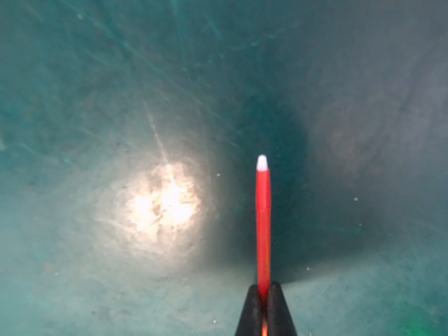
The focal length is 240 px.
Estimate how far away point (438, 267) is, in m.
0.102
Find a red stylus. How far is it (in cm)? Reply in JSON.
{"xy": [262, 164], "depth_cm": 8.0}
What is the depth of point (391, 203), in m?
0.090
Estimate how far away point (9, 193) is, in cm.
8.4
